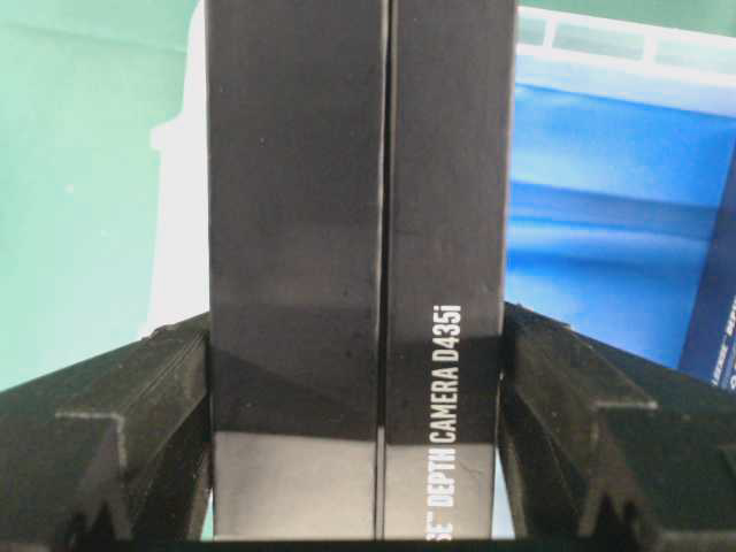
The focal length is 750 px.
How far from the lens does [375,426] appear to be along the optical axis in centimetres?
12.7

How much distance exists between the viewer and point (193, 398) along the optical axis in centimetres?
12.1

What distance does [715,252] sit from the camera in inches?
13.92

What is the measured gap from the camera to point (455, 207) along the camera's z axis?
0.365 feet

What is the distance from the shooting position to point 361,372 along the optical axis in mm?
121

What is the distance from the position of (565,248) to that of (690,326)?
2.83 inches

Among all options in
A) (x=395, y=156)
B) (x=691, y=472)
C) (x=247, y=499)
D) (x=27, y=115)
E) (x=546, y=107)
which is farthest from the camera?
(x=27, y=115)

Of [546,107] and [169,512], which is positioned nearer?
[169,512]

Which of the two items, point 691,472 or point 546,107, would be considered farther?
point 546,107

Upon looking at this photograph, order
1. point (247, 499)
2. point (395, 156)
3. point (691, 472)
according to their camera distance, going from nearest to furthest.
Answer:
point (691, 472) → point (395, 156) → point (247, 499)

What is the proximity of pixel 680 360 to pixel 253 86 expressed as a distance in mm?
326

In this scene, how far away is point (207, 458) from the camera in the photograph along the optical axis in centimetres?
12.9

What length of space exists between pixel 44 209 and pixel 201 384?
344mm

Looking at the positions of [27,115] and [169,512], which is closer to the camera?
[169,512]

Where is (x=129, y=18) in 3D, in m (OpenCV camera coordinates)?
(-0.124, -0.142, 0.395)

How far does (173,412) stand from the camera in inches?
4.35

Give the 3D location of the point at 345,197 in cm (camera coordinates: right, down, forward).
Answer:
(-0.3, -1.3, 11.1)

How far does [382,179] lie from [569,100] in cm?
27.1

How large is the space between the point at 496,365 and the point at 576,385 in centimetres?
2.1

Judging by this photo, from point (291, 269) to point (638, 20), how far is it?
32.5cm

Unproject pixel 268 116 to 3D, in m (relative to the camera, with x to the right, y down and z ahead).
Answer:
(-0.014, -0.025, 0.108)

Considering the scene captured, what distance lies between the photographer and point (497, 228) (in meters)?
0.112

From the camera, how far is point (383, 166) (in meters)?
0.109
